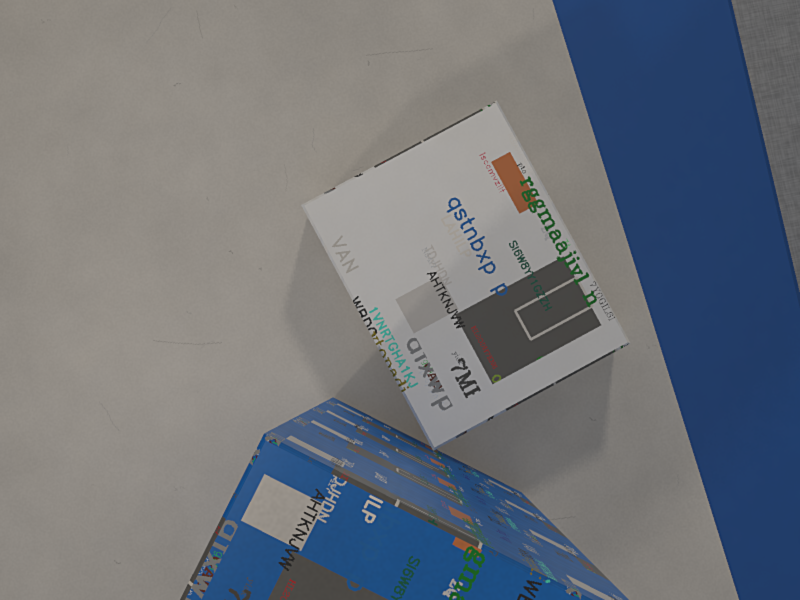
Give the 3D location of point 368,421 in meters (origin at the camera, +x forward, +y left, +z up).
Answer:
(0.335, 0.010, -0.037)

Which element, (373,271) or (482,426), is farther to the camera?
(482,426)

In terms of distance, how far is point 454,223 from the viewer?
34.7 centimetres

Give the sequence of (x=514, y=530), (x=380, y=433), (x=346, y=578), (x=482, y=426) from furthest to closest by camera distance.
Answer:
1. (x=482, y=426)
2. (x=380, y=433)
3. (x=514, y=530)
4. (x=346, y=578)

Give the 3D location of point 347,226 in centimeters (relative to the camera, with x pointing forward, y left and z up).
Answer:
(34.7, 1.7, 2.3)

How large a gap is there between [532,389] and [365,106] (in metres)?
0.112

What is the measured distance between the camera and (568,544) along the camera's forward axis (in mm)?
253

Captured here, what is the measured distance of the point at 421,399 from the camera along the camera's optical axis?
1.128 feet

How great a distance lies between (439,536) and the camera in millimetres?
172

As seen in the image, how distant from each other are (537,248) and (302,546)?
0.631 feet

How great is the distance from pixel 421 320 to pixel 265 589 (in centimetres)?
18.0

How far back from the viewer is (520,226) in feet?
1.139

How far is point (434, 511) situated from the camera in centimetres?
18.4

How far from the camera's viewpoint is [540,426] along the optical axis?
0.369m

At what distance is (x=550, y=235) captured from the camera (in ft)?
1.138

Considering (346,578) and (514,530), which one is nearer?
(346,578)

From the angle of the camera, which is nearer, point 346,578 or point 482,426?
point 346,578

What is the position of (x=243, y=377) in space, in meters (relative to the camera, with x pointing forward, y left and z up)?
(0.370, 0.053, -0.026)

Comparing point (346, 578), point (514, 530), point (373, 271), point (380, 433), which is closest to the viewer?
point (346, 578)

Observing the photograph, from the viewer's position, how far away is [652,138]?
1.232 ft

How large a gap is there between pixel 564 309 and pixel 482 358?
30mm

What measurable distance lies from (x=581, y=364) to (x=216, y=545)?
194mm

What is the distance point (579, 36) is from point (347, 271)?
0.384 feet
